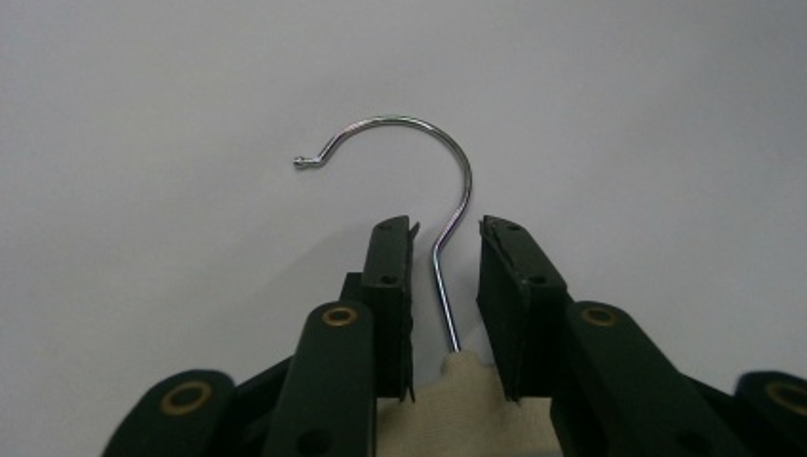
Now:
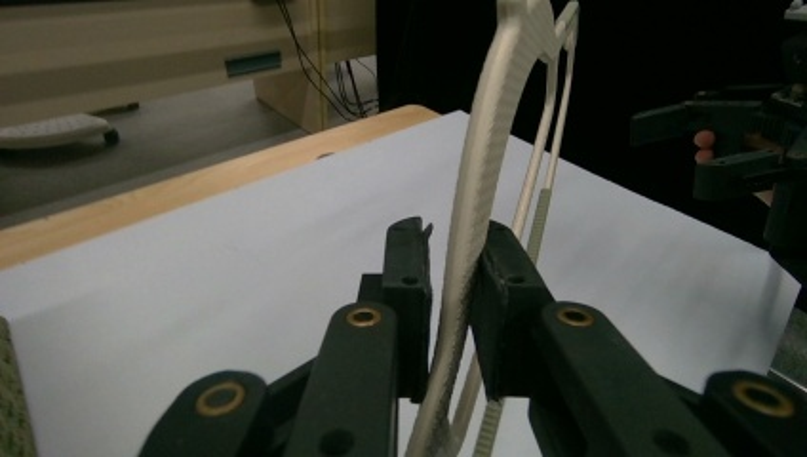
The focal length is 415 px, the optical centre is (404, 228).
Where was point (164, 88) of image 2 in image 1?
out of view
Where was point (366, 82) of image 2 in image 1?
out of view
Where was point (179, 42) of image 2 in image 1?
out of view
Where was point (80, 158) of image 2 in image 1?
out of view
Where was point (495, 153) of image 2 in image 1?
moved
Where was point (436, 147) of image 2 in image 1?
out of view
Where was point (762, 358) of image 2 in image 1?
out of view
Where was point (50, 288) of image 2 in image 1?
out of view
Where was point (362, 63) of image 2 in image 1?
out of view
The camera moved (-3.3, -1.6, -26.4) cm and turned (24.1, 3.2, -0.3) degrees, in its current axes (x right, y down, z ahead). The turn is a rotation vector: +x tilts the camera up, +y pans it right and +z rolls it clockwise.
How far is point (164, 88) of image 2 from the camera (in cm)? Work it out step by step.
Match in image 1: out of view, so can't triangulate
Depth by eye ~ 132.7 cm
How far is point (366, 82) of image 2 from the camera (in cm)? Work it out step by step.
Match in image 1: out of view, so can't triangulate
Depth by eye ~ 201.9 cm
